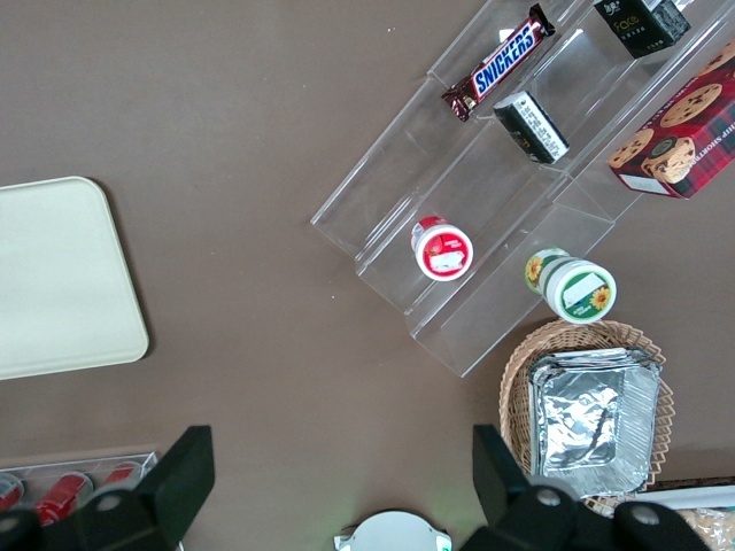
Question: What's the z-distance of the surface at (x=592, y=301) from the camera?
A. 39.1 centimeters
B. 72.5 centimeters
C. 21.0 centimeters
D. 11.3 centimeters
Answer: A

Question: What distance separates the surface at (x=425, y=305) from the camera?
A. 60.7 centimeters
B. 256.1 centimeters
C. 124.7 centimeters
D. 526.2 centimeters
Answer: A

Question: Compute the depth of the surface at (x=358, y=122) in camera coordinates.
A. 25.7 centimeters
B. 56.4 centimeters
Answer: B

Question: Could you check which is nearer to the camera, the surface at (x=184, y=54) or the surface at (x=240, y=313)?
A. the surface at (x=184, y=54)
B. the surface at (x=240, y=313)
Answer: A

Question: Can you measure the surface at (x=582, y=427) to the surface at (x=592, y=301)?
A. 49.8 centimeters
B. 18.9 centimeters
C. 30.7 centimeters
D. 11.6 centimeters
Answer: C

